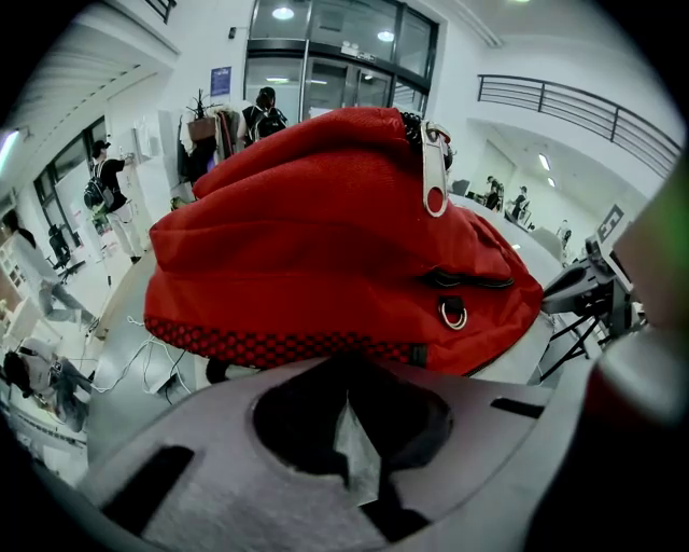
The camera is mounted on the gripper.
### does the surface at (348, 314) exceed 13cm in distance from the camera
no

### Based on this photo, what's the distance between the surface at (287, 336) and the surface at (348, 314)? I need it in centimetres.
About 3.9cm apart.

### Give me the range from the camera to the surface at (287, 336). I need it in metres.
That's 0.093m.

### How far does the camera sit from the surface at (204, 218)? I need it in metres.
Its depth is about 0.085m.

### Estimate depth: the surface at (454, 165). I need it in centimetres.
It's about 311.1cm away.

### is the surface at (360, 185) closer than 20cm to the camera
yes

